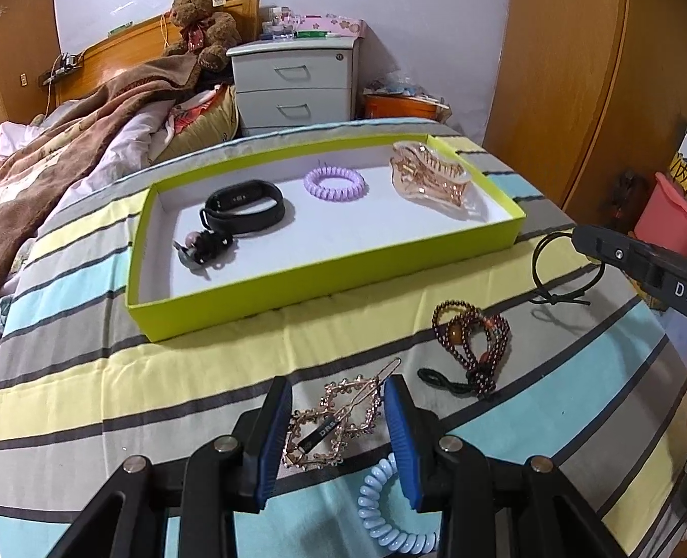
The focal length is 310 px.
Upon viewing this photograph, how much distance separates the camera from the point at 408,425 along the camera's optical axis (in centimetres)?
8.1

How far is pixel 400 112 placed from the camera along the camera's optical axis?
3.609ft

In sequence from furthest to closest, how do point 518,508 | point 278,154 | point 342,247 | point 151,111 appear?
point 151,111 > point 278,154 > point 342,247 > point 518,508

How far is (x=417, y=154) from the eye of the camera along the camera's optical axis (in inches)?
9.99

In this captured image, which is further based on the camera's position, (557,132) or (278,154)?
(557,132)

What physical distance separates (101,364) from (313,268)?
150 millimetres

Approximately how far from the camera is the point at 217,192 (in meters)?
0.233

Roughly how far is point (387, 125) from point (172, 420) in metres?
0.415

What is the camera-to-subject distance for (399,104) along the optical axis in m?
1.083

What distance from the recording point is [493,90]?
3.727 ft

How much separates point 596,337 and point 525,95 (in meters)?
1.034

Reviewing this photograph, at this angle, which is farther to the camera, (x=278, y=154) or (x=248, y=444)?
(x=278, y=154)

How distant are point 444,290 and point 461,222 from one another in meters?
0.081

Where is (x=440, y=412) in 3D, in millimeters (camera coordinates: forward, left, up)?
(144, -50, -67)

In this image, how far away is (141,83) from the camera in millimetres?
730

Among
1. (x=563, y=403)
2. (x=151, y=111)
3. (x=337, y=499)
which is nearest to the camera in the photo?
(x=337, y=499)

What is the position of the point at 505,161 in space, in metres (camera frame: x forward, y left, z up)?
(1.062, -0.642, 0.480)

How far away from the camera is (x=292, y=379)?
15.3 centimetres

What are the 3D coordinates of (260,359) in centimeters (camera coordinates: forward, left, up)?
(16.1, 4.5, -4.3)

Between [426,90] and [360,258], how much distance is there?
1389mm

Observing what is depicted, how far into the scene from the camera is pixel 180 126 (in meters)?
0.734
